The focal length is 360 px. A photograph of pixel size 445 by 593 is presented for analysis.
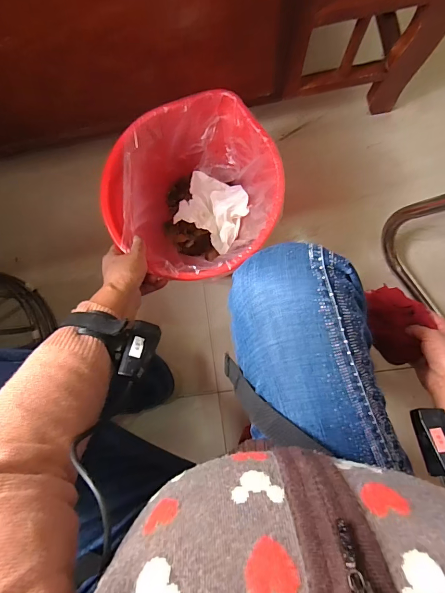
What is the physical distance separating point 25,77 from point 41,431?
0.530 meters

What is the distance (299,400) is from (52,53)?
1.831 ft

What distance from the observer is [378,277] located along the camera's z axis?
2.575 ft

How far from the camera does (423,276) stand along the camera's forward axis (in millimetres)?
821

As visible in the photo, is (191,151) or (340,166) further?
(340,166)

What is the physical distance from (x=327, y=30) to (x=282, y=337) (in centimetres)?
57.6

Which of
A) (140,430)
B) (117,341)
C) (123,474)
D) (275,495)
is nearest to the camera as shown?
(275,495)

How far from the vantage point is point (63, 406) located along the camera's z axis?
320 mm

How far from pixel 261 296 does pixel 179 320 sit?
0.543m

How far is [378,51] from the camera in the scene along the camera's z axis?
667 millimetres

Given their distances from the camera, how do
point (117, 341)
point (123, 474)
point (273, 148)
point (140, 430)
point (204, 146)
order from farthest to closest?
point (140, 430) > point (204, 146) > point (273, 148) > point (123, 474) > point (117, 341)

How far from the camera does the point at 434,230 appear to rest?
30.81 inches

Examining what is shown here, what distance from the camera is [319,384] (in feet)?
1.093

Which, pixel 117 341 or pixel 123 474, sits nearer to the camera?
pixel 117 341

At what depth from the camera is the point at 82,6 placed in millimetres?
412

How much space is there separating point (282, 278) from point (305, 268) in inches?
0.92

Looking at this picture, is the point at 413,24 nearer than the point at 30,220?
Yes

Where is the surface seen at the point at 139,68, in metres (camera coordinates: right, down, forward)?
(-0.126, -0.344, 0.528)

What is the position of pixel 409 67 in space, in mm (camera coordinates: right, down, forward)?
(336, -413, 634)

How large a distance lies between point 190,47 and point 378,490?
588 millimetres

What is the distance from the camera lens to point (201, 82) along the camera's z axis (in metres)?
0.602

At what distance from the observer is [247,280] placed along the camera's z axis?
0.341 meters

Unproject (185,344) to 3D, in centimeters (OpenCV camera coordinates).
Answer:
(-8.2, 10.6, 80.1)
